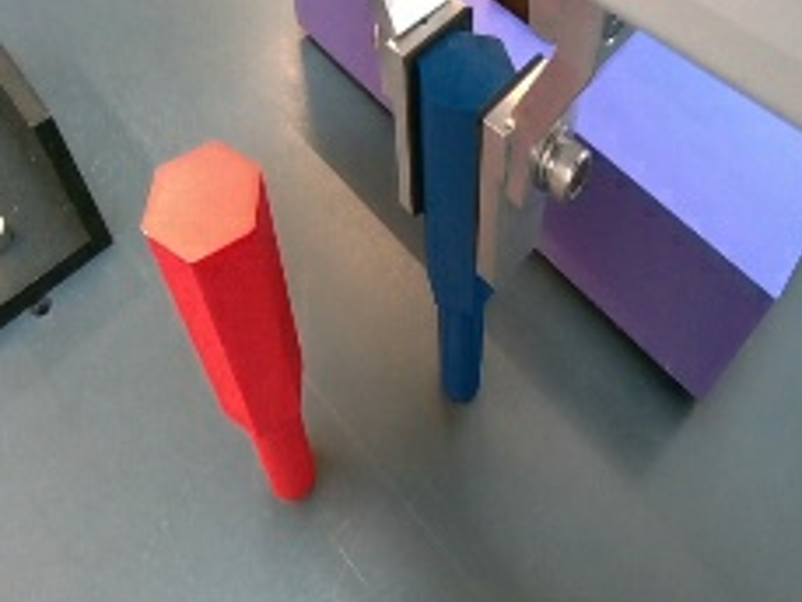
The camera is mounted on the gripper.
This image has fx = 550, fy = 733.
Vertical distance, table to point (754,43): 14.1cm.
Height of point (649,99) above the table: 5.4cm.
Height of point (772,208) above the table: 5.4cm.
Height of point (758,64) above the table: 13.9cm.
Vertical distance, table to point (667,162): 5.4cm.
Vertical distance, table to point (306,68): 0.0cm.
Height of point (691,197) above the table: 5.4cm.
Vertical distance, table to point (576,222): 2.7cm.
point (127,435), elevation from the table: 0.0cm.
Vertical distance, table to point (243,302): 8.7cm.
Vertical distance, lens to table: 17.6cm.
